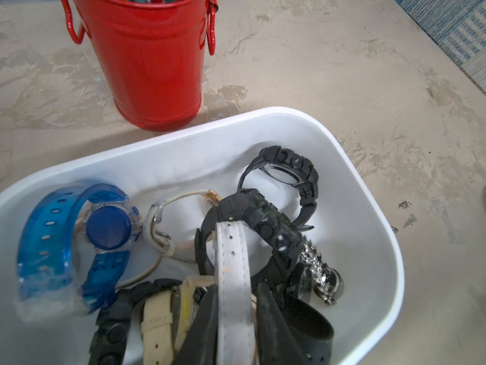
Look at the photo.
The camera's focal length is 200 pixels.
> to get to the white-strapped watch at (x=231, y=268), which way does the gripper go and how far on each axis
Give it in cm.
Left 0.3 cm, up 1.7 cm, back 0.2 cm.
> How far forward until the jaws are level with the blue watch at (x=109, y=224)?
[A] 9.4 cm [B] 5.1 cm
B
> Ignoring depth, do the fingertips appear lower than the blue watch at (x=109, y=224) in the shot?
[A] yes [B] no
A
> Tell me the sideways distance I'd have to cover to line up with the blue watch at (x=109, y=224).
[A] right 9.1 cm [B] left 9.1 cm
B
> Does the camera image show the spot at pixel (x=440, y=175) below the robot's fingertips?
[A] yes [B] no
B
